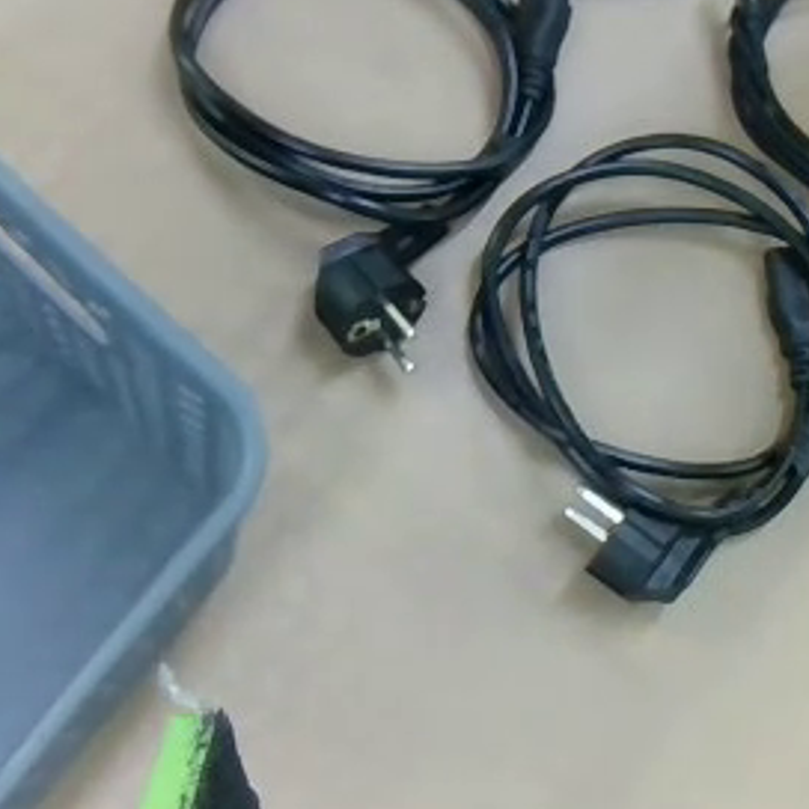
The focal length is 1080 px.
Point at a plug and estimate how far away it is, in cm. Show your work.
Pixel: (646, 557)
Edges: (616, 589), (644, 517)
Size in the image = √((644 - 616)² + (589 - 517)²) = 77 px
True size ≈ 2.7 cm
Depth = focal length × true size / size in the image = 1080 × 2.7 / 77 = 37.9 cm
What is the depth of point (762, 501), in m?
0.403
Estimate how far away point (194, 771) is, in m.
0.118
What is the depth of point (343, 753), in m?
0.361
